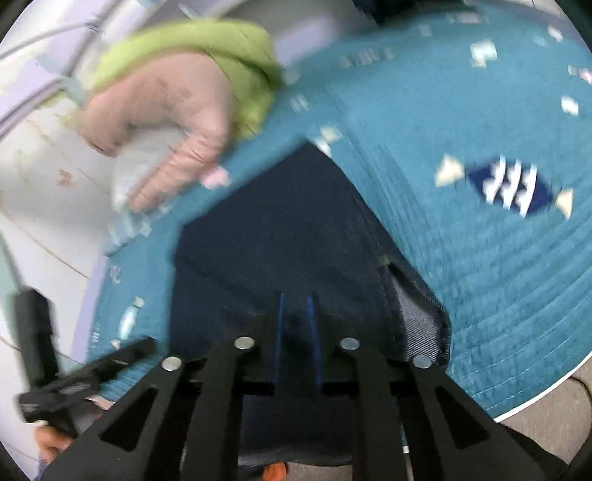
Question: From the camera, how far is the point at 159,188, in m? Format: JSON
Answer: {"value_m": 0.550}

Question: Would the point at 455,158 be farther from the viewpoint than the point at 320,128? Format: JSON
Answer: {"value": false}

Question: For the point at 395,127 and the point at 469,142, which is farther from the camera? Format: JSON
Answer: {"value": "point at 395,127"}

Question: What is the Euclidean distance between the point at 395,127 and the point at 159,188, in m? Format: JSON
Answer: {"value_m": 0.573}

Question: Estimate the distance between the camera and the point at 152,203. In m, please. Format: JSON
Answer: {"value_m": 0.580}

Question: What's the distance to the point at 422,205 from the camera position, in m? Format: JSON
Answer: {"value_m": 0.220}

